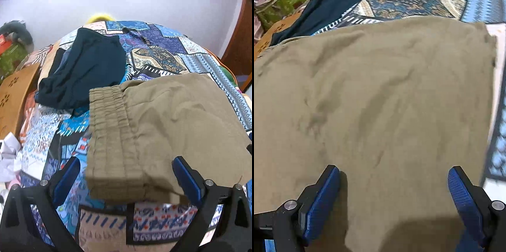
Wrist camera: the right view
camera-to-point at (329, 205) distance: 3.6 in
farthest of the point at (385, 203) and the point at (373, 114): the point at (373, 114)
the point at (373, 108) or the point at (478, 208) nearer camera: the point at (478, 208)
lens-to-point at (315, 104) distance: 6.4 in
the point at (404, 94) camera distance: 6.3 in
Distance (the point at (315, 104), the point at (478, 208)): 6.0 in
